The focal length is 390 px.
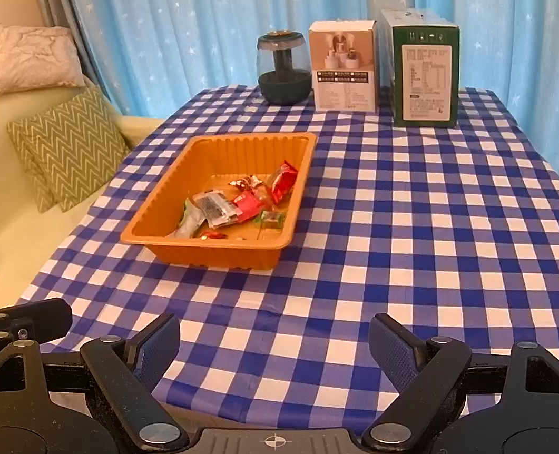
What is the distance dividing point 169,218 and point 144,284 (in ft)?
0.35

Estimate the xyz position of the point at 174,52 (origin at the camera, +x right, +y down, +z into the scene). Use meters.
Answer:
(-0.389, -0.651, 1.336)

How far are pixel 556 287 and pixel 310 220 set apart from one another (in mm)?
342

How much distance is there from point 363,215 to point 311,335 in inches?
8.27

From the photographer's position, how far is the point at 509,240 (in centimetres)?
46.0

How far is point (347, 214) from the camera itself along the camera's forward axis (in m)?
0.55

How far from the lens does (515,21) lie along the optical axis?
0.77 metres

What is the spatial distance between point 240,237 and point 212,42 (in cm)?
95.9

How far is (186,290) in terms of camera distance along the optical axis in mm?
469

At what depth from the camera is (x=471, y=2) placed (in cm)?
75.6

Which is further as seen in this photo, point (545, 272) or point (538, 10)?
point (538, 10)

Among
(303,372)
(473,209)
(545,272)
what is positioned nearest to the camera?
(303,372)

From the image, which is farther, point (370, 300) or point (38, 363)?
point (370, 300)

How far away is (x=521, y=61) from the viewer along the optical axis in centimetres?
82.6

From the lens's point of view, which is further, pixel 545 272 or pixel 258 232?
pixel 258 232

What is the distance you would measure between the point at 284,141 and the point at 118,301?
0.35 m

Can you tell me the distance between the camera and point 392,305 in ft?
1.35

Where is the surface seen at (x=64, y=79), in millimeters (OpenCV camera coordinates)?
(-857, -591, 1333)

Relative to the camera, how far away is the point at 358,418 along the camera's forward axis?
315 mm

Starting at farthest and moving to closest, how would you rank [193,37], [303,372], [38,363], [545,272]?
[193,37]
[545,272]
[303,372]
[38,363]

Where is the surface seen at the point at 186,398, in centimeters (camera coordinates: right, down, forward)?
(-8.8, 16.4, 34.5)

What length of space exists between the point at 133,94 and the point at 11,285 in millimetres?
927

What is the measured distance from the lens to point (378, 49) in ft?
2.46
